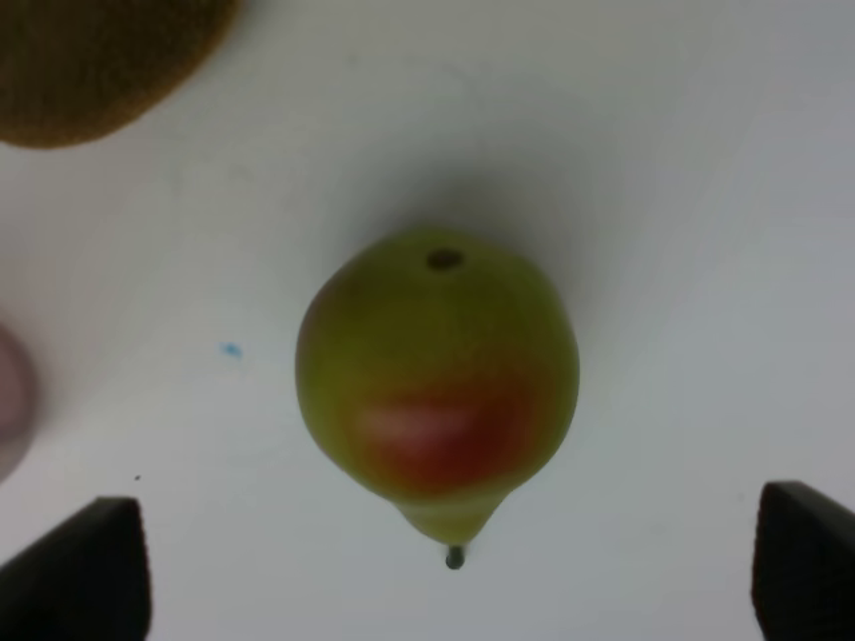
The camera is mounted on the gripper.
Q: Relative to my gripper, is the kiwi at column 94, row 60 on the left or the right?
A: Left
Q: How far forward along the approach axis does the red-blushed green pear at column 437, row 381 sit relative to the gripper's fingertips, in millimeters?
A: Approximately 52 millimeters
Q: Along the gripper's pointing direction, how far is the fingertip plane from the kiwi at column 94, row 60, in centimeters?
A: Approximately 8.4 centimeters
